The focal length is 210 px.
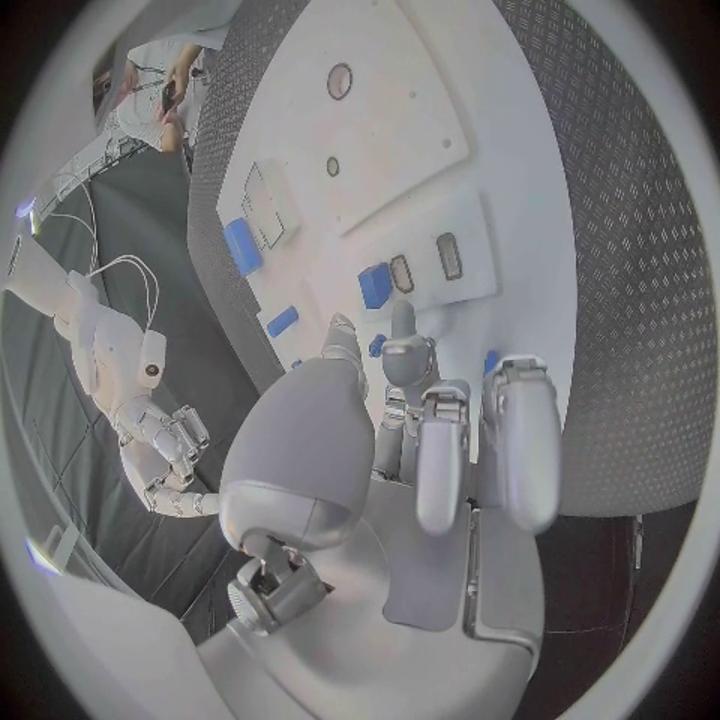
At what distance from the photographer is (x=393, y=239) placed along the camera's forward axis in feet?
0.429

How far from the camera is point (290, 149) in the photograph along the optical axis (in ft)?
0.451

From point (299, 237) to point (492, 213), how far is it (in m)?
0.173

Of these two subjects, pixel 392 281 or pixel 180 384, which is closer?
pixel 392 281

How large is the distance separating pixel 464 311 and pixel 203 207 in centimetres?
47.0

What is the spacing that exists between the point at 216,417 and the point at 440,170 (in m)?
1.295

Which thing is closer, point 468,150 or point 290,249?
point 468,150

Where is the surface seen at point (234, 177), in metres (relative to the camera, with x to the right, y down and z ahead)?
(-0.172, -0.198, 0.197)

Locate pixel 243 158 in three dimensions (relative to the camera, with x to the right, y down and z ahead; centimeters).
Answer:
(-14.4, -19.7, 17.3)

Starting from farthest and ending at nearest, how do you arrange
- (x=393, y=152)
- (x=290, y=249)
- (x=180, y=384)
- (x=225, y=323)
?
1. (x=180, y=384)
2. (x=225, y=323)
3. (x=290, y=249)
4. (x=393, y=152)

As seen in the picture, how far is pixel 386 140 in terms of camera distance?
97 mm

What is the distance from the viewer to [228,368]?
39.68 inches

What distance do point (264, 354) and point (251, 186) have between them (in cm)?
31.5

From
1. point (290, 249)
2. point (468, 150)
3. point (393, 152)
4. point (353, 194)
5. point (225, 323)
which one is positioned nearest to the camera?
point (468, 150)

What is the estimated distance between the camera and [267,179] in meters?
0.151

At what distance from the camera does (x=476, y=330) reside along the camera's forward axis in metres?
0.136

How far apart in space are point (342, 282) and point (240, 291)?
0.280 meters

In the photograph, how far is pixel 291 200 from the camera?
16.6 centimetres

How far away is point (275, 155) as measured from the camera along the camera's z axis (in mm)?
150

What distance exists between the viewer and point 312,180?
0.143 meters

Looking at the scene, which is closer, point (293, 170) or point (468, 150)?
point (468, 150)

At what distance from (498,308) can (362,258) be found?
4.18 inches

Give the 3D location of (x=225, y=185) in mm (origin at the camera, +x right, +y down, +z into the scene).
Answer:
(-201, -207, 214)
